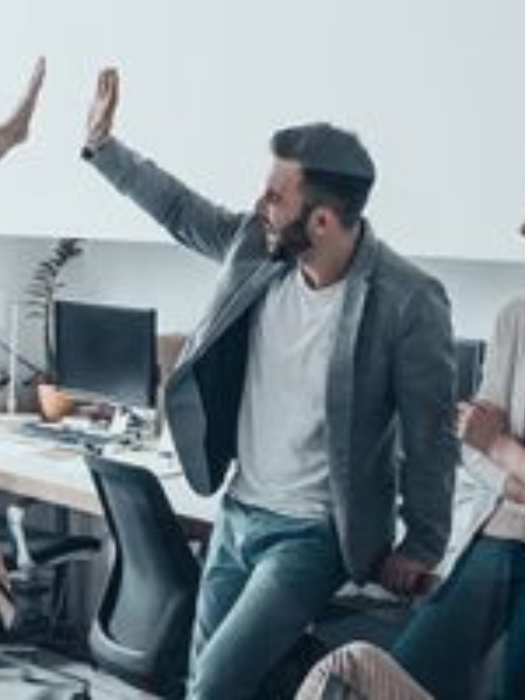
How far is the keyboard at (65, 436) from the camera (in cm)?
229.9
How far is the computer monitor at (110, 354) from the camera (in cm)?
211.5
